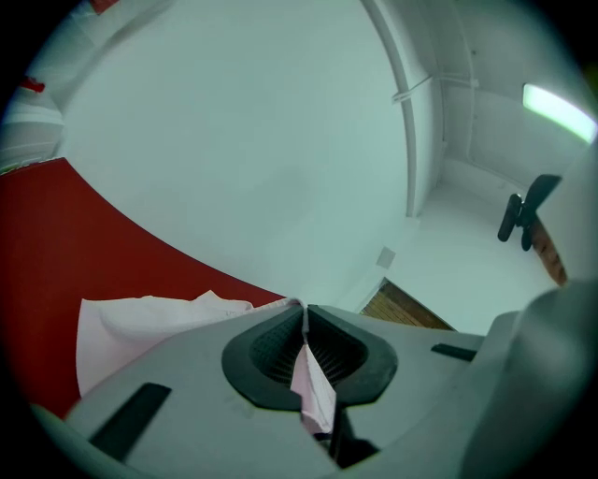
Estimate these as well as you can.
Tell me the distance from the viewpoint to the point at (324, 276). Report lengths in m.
0.918 metres from the camera.

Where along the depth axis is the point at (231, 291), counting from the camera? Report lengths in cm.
Maybe 44.3 centimetres.

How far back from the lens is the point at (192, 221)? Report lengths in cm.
Roughly 35.2 centimetres.

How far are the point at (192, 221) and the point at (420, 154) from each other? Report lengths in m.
Best guess: 1.521 metres.

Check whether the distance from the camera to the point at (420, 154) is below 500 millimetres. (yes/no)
no

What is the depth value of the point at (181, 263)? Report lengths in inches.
That's 13.3 inches.

